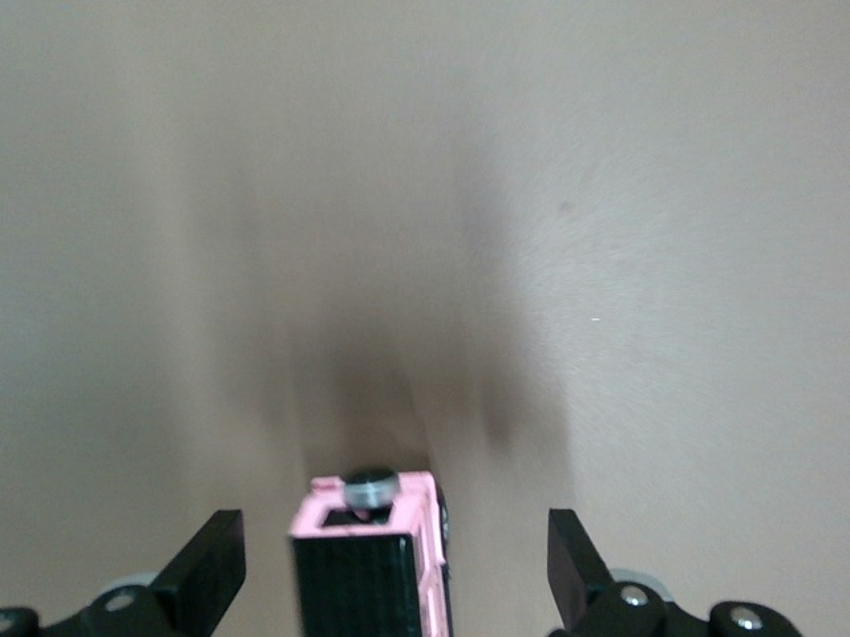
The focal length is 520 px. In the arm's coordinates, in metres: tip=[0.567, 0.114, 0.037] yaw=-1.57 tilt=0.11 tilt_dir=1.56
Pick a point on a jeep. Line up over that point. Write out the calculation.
Jeep: pixel (373, 569)
Where the gripper would land: (396, 518)
Error right in the image ≈ -0.004 m
Error up in the image ≈ -0.007 m
Image right, in the arm's axes = (cos(yaw), sin(yaw)) = (cos(-1.57), sin(-1.57)) = (0.001, -1.000)
Image up, in the arm's axes = (-sin(yaw), cos(yaw)) = (1.000, 0.001)
Move = error right × image right + error up × image up = -0.004 × (0.001, -1.000) + (-0.007) × (1.000, 0.001) = (-0.007, 0.004) m
New position = tip + move = (0.567, 0.114) + (-0.007, 0.004) = (0.560, 0.118) m
Length of the move = √((-0.007)² + 0.004²) = 0.008 m
Lined up to begin with (within 0.02 m)? 0.008 < 0.02, so yes
